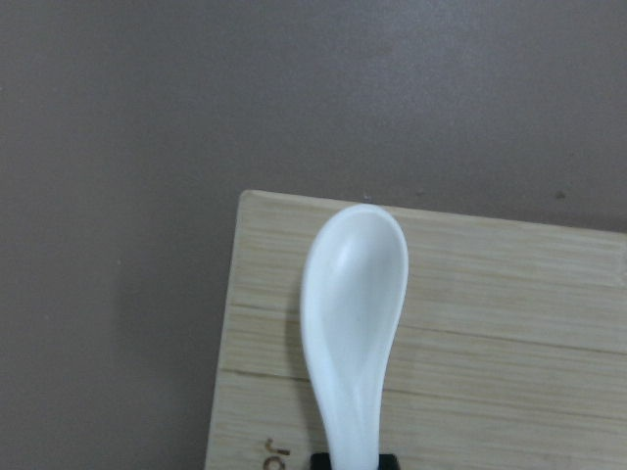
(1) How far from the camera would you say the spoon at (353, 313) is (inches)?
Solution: Roughly 5.9 in.
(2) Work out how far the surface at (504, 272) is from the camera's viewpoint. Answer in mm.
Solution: Roughly 158 mm.
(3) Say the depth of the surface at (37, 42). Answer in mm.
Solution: Roughly 181 mm.
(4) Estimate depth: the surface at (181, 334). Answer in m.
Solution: Roughly 0.175 m.
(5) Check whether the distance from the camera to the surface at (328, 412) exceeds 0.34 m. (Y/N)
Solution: N.
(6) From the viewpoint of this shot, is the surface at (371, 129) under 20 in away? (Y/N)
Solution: Y.
